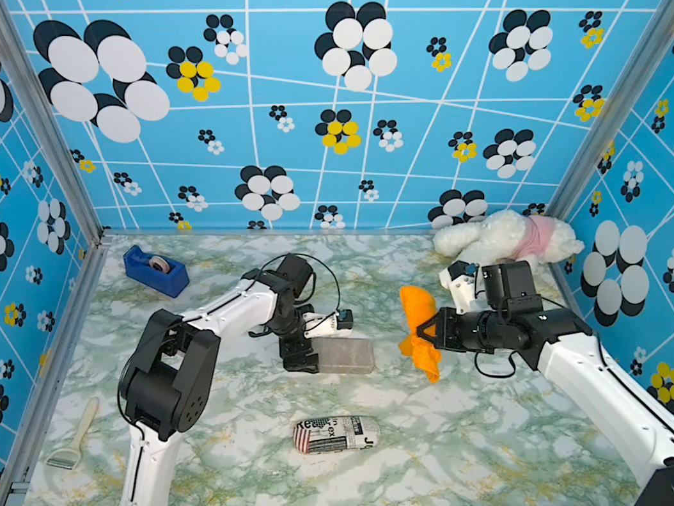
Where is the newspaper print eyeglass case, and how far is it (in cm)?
(320, 434), 86.1 cm
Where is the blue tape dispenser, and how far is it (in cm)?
(169, 278), 106.1 cm
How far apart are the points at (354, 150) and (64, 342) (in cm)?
79.2
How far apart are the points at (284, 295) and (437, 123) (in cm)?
56.4
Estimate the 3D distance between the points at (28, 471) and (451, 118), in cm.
110.4
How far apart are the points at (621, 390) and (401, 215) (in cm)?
79.4
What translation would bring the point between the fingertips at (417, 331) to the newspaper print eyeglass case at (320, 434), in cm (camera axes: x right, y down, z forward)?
-17.2, 19.1, 2.1
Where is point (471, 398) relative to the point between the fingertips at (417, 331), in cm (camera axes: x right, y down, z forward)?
13.5, 14.7, 10.3
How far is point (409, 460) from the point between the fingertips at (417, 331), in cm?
24.2
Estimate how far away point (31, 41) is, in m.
0.89
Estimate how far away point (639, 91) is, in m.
0.92
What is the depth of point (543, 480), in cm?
83.8
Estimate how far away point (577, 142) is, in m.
1.06
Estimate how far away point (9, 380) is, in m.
0.91
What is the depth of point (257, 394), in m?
0.95
